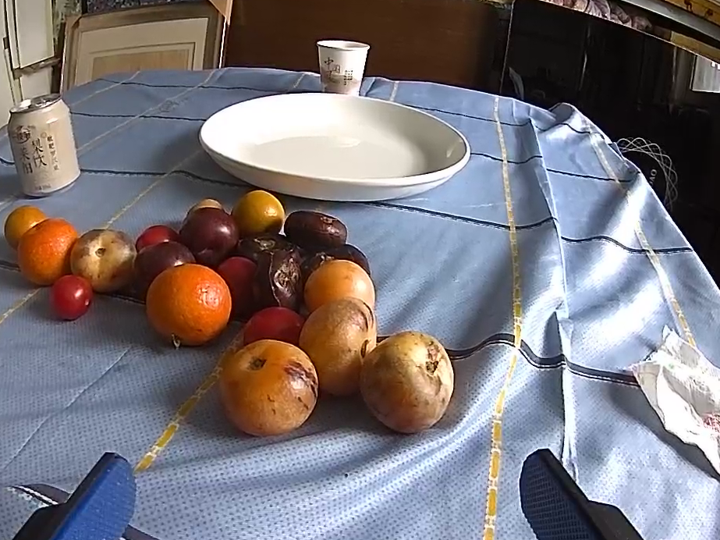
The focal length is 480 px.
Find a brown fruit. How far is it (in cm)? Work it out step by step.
Location: (268, 381)
Endpoints: (222, 399), (316, 375)
Size in pixels = √((316 - 222)² + (399 - 375)²) = 97 px
Real size ≈ 4.2 cm
Distance = focal length · real size / size in pixels = 480 · 4.2 / 97 = 20.8 cm
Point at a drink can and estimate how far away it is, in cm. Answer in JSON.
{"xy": [43, 139], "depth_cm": 35.5}
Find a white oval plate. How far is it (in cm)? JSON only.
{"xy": [311, 146], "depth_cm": 47.4}
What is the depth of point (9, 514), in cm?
13.9
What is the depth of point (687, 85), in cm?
99.6
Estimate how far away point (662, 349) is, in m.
0.267
